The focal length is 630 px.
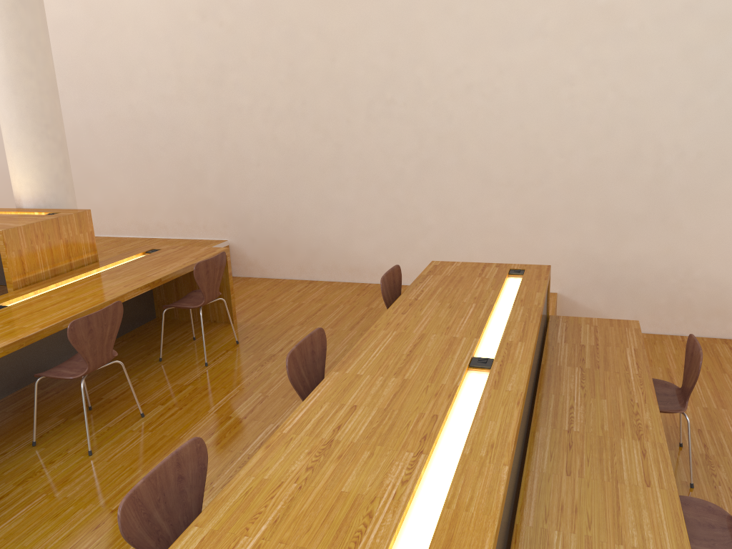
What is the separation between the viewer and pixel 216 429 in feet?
11.0

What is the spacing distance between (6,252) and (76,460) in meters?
1.52

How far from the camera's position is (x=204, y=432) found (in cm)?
334

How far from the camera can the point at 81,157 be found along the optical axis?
21.7 feet

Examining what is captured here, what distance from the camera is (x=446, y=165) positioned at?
5.43 metres

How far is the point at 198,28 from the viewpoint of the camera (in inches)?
229

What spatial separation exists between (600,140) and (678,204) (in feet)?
2.56

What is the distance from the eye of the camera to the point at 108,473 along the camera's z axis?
299 cm

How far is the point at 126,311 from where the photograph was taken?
4.88 metres

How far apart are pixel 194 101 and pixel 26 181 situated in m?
1.86

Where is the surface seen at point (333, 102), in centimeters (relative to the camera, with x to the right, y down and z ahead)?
(-29, -152, 560)

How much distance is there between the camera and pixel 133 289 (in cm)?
385

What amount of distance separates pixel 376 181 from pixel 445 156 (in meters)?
0.66

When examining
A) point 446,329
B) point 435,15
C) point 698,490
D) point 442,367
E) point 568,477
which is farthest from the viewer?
point 435,15

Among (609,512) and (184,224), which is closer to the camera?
(609,512)

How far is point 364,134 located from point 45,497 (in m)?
3.82

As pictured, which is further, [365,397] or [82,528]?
[82,528]

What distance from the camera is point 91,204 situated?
22.1ft

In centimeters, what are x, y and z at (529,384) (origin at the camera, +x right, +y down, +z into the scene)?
(69, 46, 268)

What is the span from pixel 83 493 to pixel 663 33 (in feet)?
15.7

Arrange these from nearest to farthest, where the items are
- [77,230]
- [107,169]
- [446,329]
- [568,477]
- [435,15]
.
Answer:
[568,477], [446,329], [77,230], [435,15], [107,169]

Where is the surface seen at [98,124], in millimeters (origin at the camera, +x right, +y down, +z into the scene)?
(-2722, -1523, 6445)

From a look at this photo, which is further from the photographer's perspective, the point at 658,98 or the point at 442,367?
the point at 658,98
